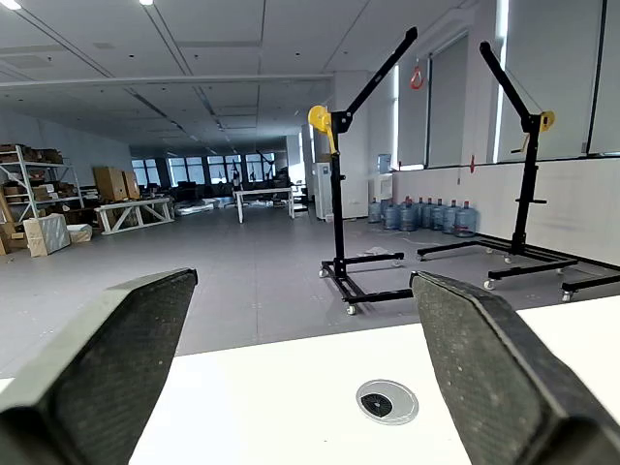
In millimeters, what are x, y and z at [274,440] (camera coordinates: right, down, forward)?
(-31, 165, 261)

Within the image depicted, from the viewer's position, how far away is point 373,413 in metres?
0.281

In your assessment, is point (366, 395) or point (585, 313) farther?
point (585, 313)

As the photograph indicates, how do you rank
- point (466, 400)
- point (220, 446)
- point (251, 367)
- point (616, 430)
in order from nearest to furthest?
point (616, 430) < point (466, 400) < point (220, 446) < point (251, 367)

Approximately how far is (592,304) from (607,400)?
9.43 inches

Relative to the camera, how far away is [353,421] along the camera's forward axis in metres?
0.273

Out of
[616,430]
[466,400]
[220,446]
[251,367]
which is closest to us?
[616,430]

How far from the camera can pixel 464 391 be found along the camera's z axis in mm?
67

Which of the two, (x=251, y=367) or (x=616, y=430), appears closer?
(x=616, y=430)

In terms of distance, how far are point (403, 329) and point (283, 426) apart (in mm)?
221

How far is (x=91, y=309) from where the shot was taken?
0.061 meters

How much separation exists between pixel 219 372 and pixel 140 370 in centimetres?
32.1

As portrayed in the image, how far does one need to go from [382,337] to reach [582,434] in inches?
14.81

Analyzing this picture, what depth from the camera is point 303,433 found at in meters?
0.264

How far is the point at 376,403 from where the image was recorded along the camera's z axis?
293mm

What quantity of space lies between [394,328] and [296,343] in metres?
0.141

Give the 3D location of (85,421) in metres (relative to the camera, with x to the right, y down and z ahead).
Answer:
(-0.039, 0.029, 0.051)

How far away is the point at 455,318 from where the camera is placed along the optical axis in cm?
7.1

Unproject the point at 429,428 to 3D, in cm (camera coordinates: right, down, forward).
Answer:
(10.6, 15.4, 26.0)

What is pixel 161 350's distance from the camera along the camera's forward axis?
0.075 metres

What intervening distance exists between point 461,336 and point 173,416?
0.319m

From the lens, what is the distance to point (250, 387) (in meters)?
0.327

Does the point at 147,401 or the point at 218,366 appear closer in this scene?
the point at 147,401
